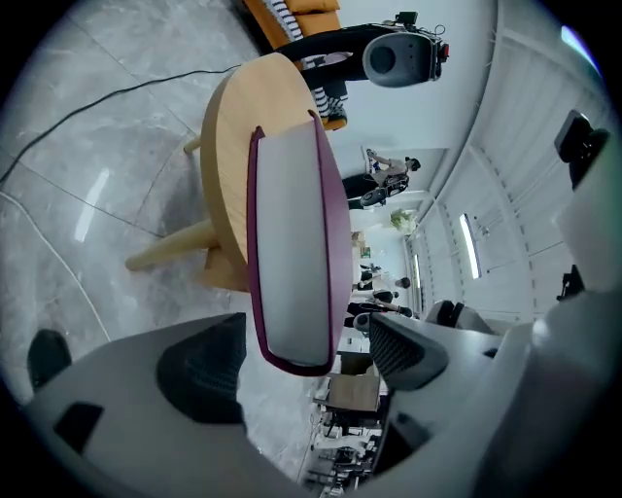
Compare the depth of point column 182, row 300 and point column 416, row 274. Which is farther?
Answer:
point column 416, row 274
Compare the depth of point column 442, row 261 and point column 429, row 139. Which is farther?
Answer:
point column 442, row 261
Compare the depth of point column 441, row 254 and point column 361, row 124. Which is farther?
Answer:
point column 441, row 254
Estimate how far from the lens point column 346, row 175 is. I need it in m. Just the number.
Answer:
2.25
